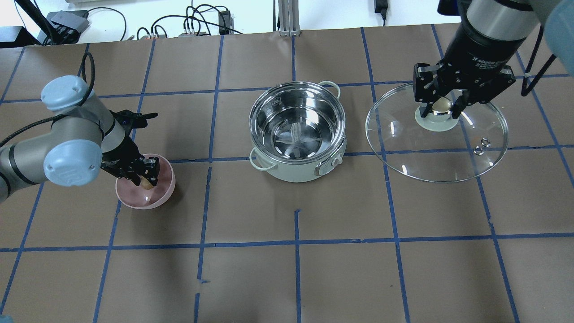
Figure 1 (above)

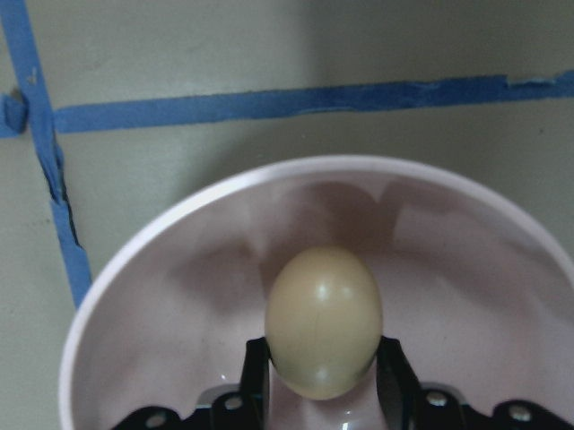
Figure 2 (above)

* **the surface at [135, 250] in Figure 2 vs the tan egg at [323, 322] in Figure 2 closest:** surface at [135, 250] in Figure 2
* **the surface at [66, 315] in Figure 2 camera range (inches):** 7.1
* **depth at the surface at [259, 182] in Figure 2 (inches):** 3.7
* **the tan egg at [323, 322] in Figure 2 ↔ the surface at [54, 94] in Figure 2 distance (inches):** 5.0
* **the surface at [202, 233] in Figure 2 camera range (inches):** 5.4
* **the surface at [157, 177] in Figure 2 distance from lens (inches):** 6.4
